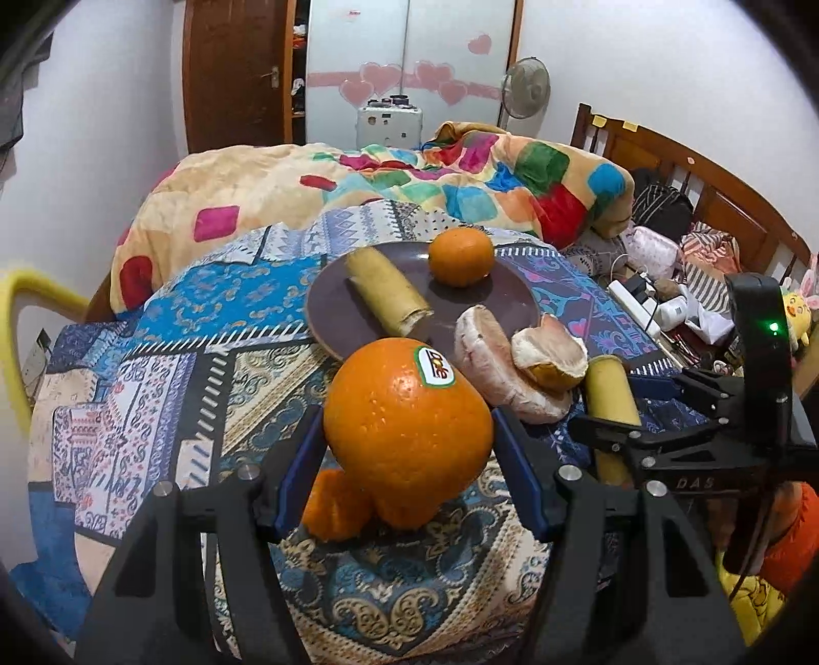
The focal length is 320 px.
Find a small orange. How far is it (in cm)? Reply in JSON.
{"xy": [461, 255], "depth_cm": 26.6}
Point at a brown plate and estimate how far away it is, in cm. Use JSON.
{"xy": [342, 324], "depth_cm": 24.1}
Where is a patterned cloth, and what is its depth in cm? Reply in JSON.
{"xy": [194, 402], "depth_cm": 18.5}
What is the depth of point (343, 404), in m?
0.094
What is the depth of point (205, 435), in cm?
16.8
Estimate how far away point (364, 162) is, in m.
0.878
